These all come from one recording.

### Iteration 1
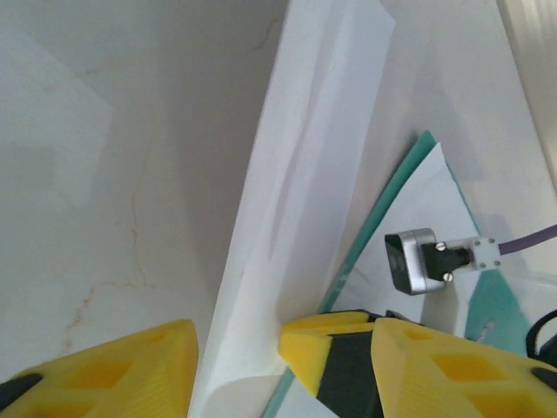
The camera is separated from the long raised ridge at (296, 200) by 0.240 meters.

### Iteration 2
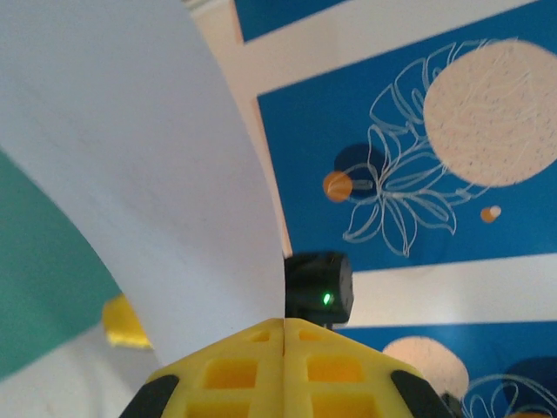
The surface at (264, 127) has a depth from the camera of 0.745 meters.
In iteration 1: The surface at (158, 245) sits 0.185 meters from the camera.
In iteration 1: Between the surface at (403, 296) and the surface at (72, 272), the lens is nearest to the surface at (72, 272).
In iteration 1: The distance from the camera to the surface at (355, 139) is 0.270 meters.
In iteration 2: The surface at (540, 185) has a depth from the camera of 0.582 meters.
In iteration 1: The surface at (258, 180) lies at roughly 0.220 meters from the camera.
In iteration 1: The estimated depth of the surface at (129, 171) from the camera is 0.173 meters.
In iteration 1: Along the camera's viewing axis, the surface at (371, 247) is 0.293 meters out.
